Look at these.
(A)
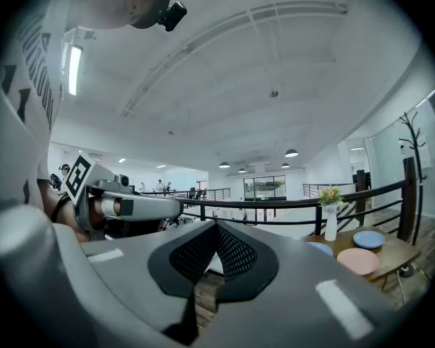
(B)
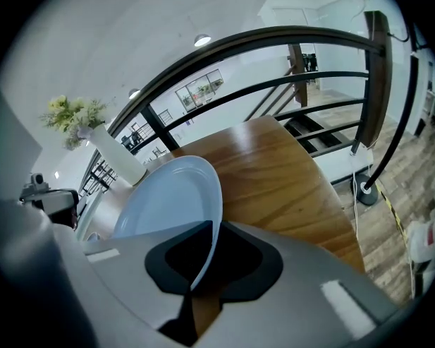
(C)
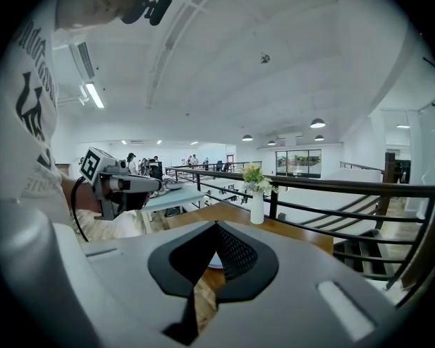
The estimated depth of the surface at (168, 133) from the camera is 4.2 m.
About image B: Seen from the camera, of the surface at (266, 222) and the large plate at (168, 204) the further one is the large plate at (168, 204).
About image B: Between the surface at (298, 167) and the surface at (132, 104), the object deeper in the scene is the surface at (132, 104).
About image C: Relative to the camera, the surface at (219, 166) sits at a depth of 6.2 m.
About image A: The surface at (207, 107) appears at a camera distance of 2.9 m.
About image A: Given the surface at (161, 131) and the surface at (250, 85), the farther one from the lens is the surface at (161, 131).
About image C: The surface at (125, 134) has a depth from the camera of 3.3 m.
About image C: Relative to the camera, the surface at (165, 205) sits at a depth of 1.1 m.
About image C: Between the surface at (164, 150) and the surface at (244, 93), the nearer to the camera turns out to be the surface at (244, 93).
